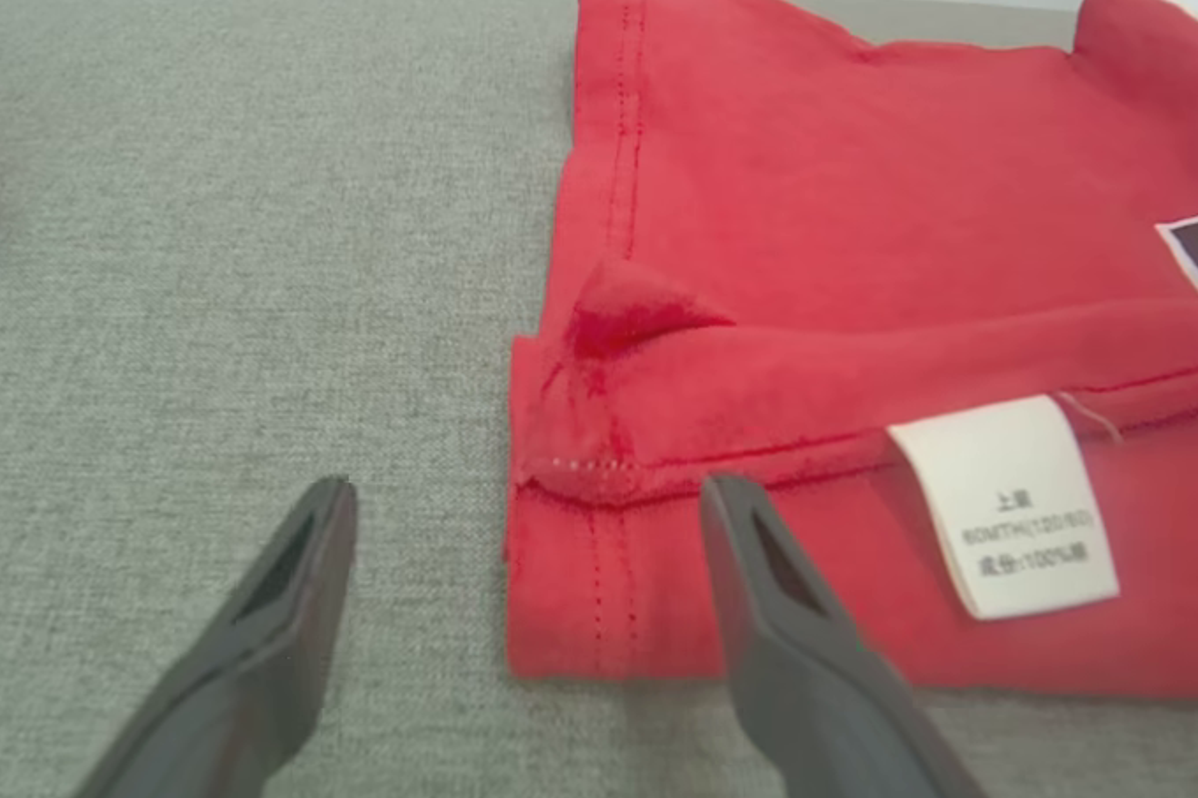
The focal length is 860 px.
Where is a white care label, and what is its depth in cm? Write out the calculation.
Location: (999, 469)
Edge pixels: (974, 409), (1038, 611)
Span in the image = √((1038 - 974)² + (611 - 409)²) = 212 px
Real span ≈ 3.3 cm
Depth = focal length · real span / span in the image = 860 · 3.3 / 212 = 13.4 cm
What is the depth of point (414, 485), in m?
0.150
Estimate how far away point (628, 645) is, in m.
0.125
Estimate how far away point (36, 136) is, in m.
0.227
